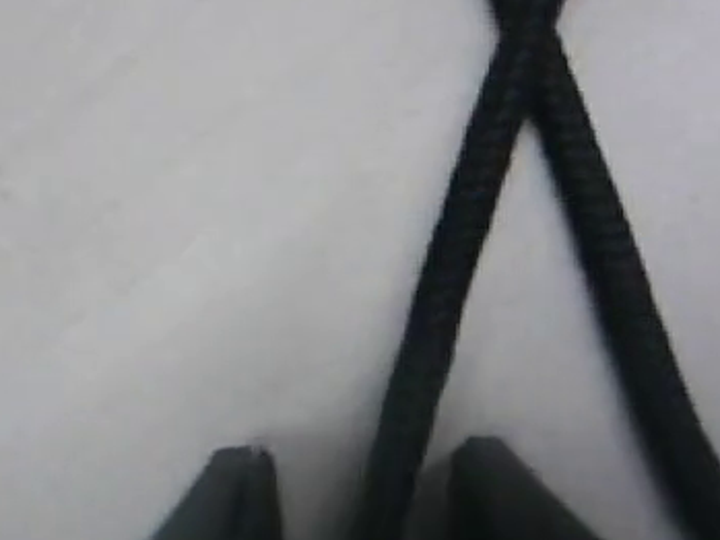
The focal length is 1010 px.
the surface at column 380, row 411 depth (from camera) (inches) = 5.0
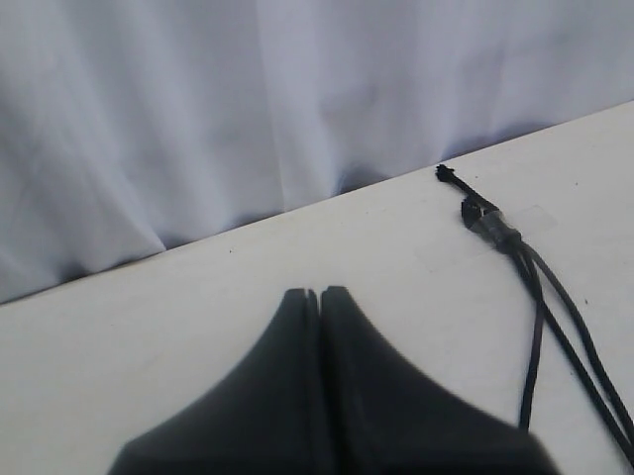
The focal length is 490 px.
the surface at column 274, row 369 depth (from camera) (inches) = 3.1
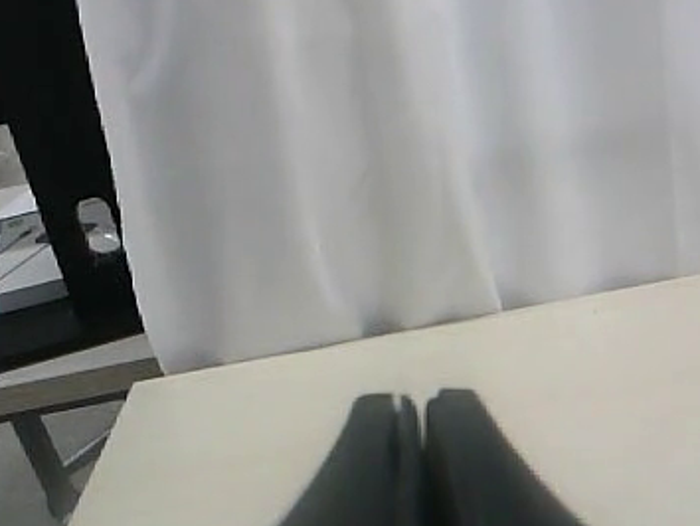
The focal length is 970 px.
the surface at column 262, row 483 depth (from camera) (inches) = 22.8
